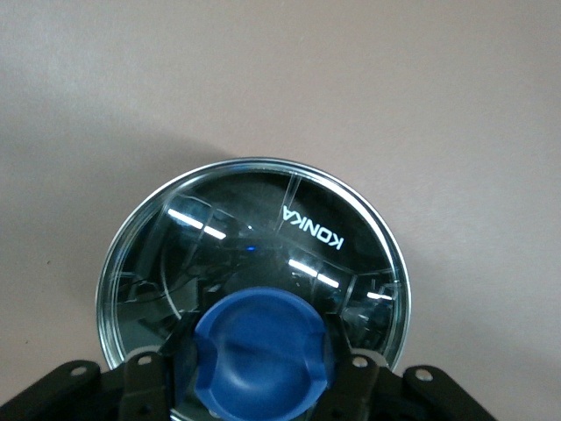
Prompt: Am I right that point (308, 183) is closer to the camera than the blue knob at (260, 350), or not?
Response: no

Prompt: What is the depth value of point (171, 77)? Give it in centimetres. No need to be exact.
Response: Around 25 cm.

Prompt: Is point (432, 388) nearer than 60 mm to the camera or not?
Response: no

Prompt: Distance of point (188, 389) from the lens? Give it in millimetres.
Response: Maybe 180 mm.

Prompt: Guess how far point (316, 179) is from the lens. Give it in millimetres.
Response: It's about 175 mm away.

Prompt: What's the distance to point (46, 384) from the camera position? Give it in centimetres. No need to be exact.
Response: Depth: 10 cm.

